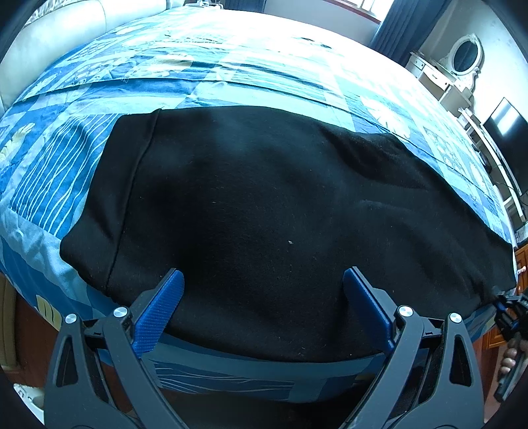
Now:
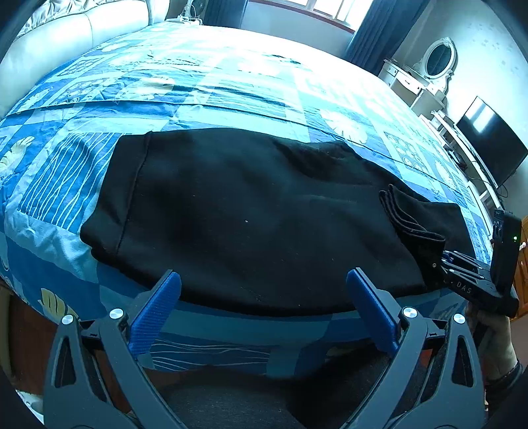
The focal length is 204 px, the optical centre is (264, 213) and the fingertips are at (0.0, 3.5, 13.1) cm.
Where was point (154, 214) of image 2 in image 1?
[157, 225]
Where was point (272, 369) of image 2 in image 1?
[294, 395]
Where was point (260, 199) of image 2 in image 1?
[308, 205]
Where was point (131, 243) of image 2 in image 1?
[127, 269]
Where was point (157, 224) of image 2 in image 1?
[162, 241]
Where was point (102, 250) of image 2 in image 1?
[87, 276]
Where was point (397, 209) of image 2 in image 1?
[450, 221]
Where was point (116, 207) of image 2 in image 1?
[107, 213]
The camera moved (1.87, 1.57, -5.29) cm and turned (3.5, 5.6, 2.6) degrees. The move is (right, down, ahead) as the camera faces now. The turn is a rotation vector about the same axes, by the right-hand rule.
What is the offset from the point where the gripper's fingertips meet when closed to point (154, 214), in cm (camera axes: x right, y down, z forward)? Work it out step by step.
Match in image 1: (157, 225)
Lens distortion: noticeable, but triangulation still works here
With the camera's turn undone = (157, 225) rotated by (-3.5, -5.6, -2.6) degrees = (130, 244)
Parallax in y = 244 - 214 = 30 px
Pixels from centre = 244 - 213 = 31 px
Depth = (focal length × move down - pixels from centre × move ahead) / parallax = (204 × 1.57 - 31 × (-5.29)) / 30 = (320.28 - (-163.99)) / 30 = 484.27 / 30 = 16.1 cm
Right of the camera ≈ -9.7 cm
Down from the camera ≈ 0.1 cm
From the fingertips = (right, down, depth) - fingertips = (-9.7, 0.1, 16.1) - (0.0, 3.5, 13.1) = (-9.7, -3.4, 3.0) cm
Between the fingers? no
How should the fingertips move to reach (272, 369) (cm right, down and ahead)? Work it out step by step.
Match in image 1: (294, 395)
Lens distortion: too large to triangulate
Depth ≈ 20.3 cm
Right of the camera ≈ 1.1 cm
Down from the camera ≈ 19.8 cm
From the fingertips = (right, down, depth) - fingertips = (1.1, 19.8, 20.3) - (0.0, 3.5, 13.1) = (1.1, 16.3, 7.2) cm
Between the fingers? no
